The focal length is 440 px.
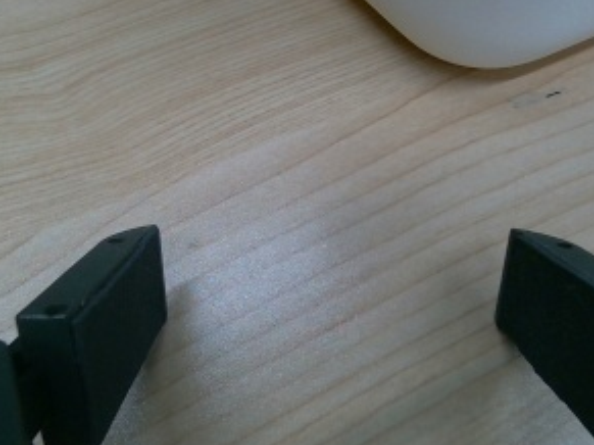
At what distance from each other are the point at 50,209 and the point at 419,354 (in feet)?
0.332

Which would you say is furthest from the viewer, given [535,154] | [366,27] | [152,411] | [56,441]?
[366,27]

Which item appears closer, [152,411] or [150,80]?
[152,411]

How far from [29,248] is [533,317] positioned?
0.116 m

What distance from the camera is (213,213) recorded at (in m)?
0.118

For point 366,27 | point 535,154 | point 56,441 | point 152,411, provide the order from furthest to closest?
point 366,27 → point 535,154 → point 152,411 → point 56,441

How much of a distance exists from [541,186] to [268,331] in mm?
85

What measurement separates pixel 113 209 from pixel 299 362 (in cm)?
6.3

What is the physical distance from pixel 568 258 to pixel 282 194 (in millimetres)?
69

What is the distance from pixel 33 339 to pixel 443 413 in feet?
0.265

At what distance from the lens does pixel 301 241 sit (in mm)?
114

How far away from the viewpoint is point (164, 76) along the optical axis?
0.140 meters

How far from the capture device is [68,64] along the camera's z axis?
5.59 inches

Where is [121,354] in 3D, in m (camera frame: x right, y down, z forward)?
(-0.030, 0.022, 0.074)

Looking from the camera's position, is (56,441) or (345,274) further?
(345,274)

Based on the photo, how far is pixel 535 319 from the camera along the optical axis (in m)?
0.080

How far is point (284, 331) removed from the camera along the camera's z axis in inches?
4.06

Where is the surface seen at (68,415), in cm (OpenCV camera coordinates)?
(-3.4, 2.9, 6.5)

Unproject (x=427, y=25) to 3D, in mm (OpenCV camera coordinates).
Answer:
(38, -58, 132)

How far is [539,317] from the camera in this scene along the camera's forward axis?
79mm

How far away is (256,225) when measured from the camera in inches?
4.57

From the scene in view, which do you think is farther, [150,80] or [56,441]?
[150,80]

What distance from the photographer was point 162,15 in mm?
154
